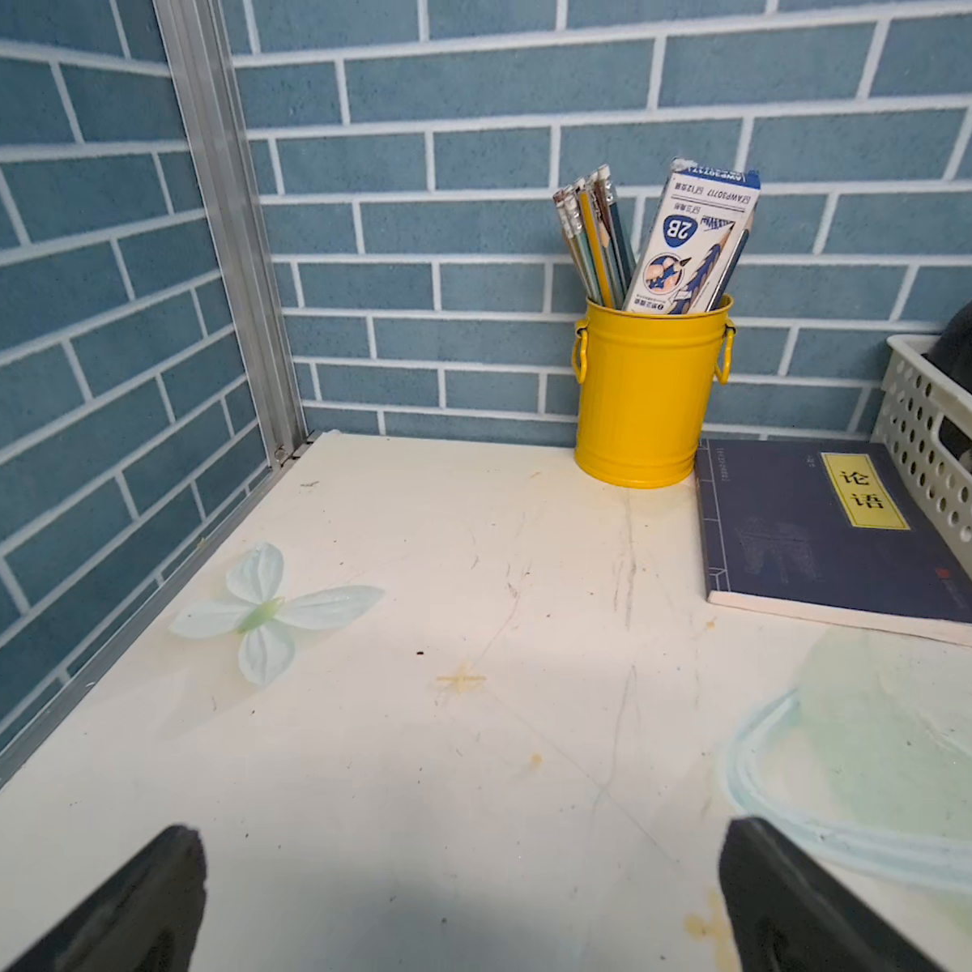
Query: How long is a straight line from the fingertips to the dark blue book near <824, 548>, in centimeters? Number only.
Result: 31.5
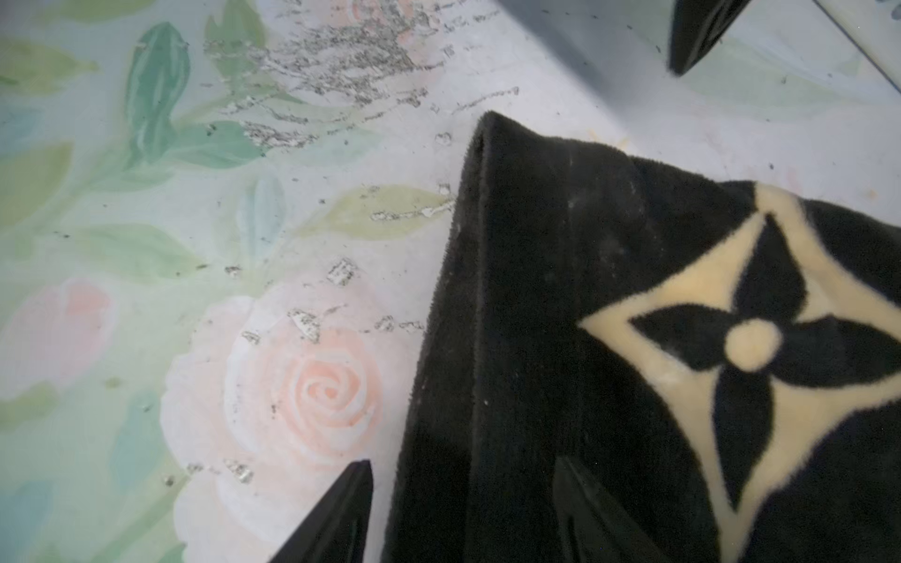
Query: How long is a straight line from the fingertips to the cloth near <664, 333>, in centimeters? Number only.
Result: 10.2
